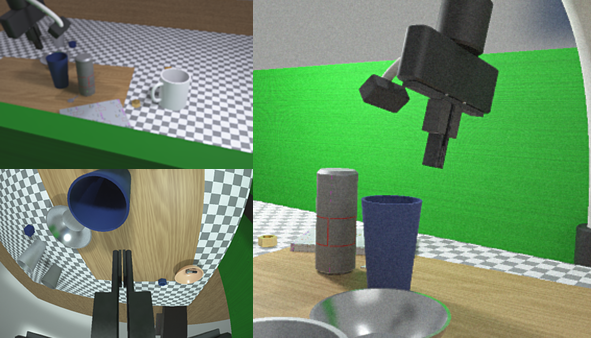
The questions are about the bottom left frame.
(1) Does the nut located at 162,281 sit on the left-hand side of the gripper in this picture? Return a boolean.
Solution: False
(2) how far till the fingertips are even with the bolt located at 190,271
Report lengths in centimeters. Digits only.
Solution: 8.7
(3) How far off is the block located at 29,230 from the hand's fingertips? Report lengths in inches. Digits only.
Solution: 13.6
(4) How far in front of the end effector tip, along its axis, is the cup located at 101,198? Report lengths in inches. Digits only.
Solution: 4.3
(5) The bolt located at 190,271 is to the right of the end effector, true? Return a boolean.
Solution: True
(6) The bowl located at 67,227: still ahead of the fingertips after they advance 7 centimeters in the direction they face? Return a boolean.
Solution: True
